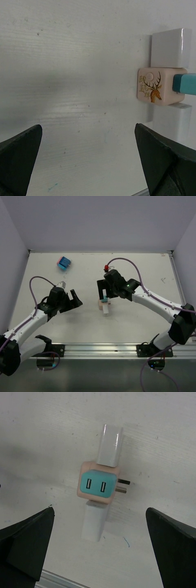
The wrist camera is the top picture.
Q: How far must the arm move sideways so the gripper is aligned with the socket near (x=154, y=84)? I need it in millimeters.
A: Right by 96 millimeters
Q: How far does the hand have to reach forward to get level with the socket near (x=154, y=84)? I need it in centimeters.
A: 9.8 centimeters
